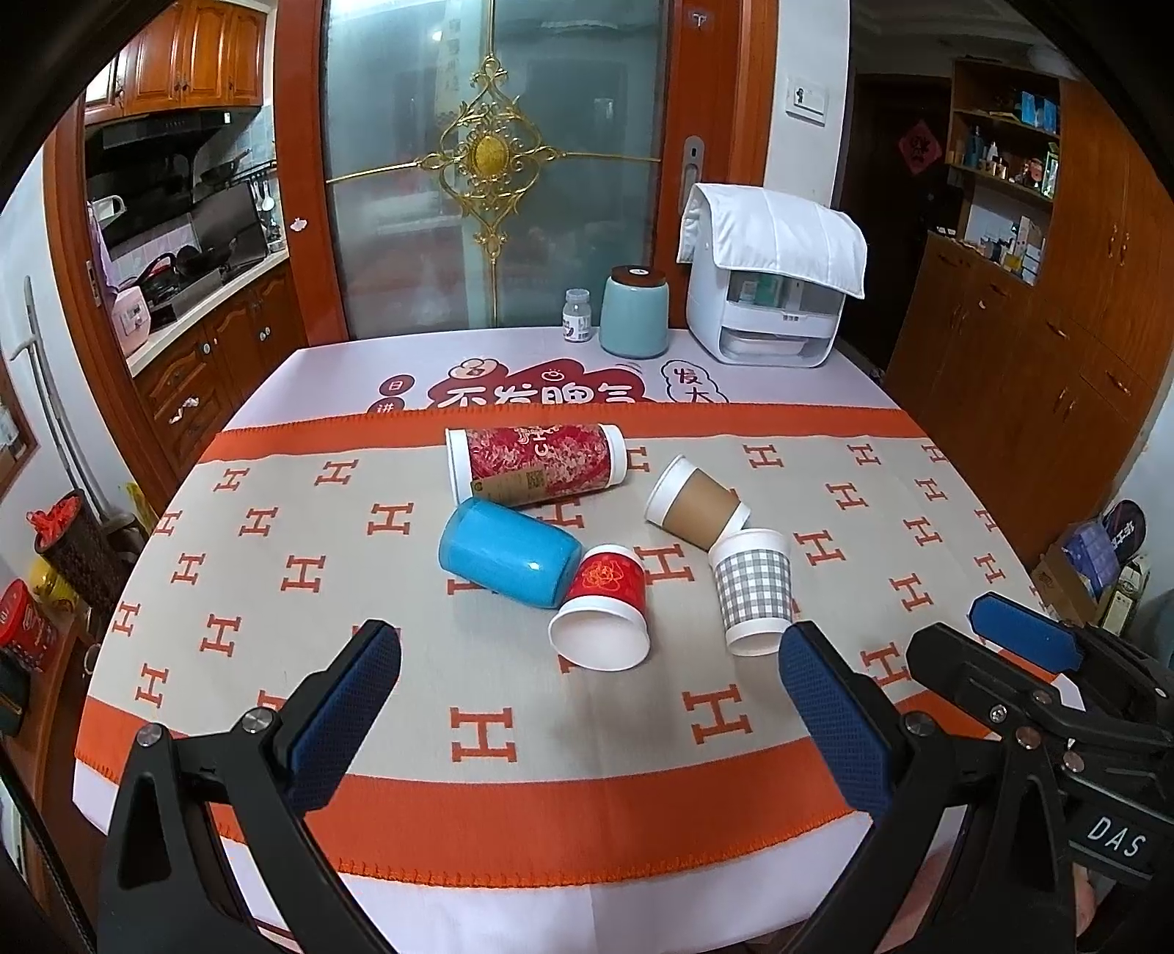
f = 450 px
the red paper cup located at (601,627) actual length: 3.7 inches
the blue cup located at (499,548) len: 4.3 inches
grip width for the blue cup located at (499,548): 2.7 inches
